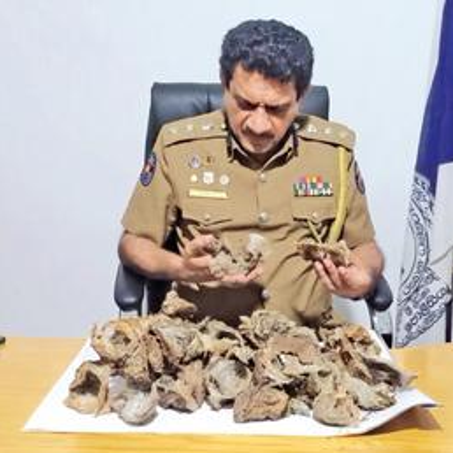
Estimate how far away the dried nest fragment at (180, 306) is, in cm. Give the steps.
Opposite edges: (163, 299), (195, 314)
Physical span ≈ 4.7 cm
Apparent span = √((195 - 163)² + (314 - 299)²) = 35 px
Focal length ≈ 750 px
Distance = focal length · physical span / apparent span = 750 · 4.7 / 35 = 100.7 cm
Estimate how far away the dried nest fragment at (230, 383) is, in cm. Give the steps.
Opposite edges: (219, 357), (219, 409)
Physical span ≈ 6.4 cm
Apparent span = 409 - 357 = 52 px
Distance = focal length · physical span / apparent span = 750 · 6.4 / 52 = 92.3 cm
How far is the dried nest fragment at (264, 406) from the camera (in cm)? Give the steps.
Opposite edges: (233, 404), (289, 401)
Physical span ≈ 6.6 cm
Apparent span = √((289 - 233)² + (404 - 401)²) = 56 px
Distance = focal length · physical span / apparent span = 750 · 6.6 / 56 = 88.4 cm
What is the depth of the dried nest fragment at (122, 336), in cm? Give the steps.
Opposite edges: (90, 338), (147, 338)
Physical span ≈ 7.0 cm
Apparent span = 147 - 90 = 57 px
Distance = focal length · physical span / apparent span = 750 · 7.0 / 57 = 92.1 cm
